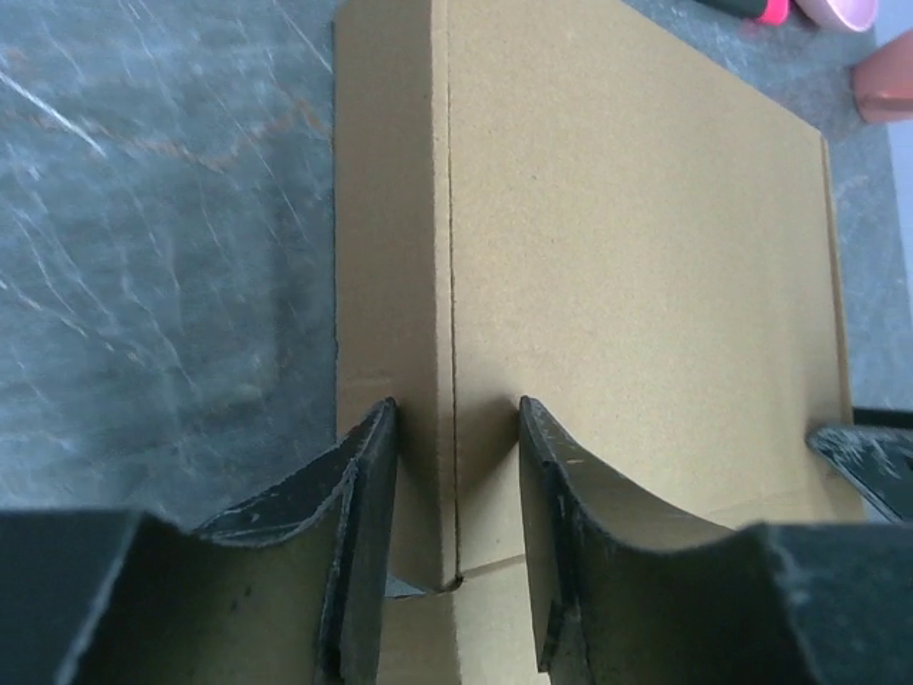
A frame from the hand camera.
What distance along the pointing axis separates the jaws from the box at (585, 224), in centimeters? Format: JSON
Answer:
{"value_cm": 5.7}
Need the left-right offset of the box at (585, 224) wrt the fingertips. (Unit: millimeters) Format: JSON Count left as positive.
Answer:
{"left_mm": -39}
